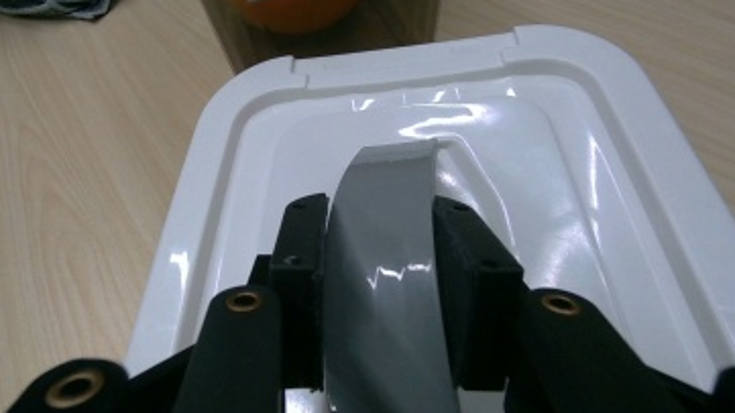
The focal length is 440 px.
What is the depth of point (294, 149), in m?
0.159
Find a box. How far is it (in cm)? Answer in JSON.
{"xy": [304, 5], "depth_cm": 22.6}
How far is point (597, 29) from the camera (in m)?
0.300
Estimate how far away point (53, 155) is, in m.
0.293
